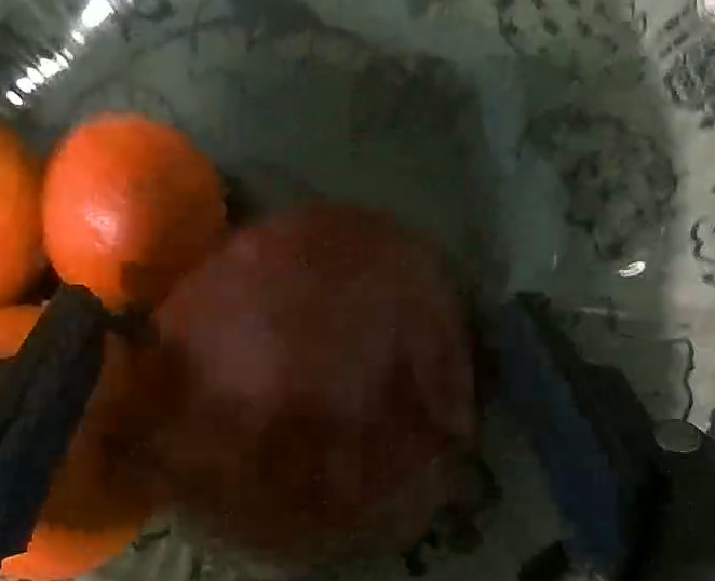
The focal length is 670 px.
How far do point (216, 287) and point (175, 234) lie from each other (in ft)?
0.099

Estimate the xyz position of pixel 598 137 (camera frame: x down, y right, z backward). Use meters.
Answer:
(-0.037, 0.062, -0.160)

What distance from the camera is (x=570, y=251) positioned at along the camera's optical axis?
160mm

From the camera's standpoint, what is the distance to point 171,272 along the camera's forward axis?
14.3 centimetres

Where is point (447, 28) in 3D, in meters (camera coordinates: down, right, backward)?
(-0.071, 0.026, -0.173)

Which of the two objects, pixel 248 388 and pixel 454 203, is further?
pixel 454 203

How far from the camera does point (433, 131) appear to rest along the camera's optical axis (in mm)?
173

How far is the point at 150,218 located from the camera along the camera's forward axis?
0.454 ft

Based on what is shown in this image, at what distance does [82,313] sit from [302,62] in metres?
0.107

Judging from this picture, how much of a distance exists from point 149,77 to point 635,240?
14.4cm

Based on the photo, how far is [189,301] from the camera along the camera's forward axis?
11.9cm

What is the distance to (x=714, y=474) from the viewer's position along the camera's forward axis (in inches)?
2.94

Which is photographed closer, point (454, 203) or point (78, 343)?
point (78, 343)

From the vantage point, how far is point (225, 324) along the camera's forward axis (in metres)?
0.114

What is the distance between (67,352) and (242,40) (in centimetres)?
12.0

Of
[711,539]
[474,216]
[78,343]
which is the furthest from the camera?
[474,216]

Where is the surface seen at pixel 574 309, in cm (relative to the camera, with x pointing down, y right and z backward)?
(0.6, 5.3, -15.8)

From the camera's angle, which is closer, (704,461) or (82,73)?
(704,461)

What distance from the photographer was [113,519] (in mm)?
128

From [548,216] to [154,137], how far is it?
9.7 cm

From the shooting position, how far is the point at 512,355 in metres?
0.109

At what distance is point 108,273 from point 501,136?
103 mm

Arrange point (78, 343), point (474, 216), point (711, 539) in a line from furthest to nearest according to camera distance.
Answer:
point (474, 216) > point (78, 343) > point (711, 539)
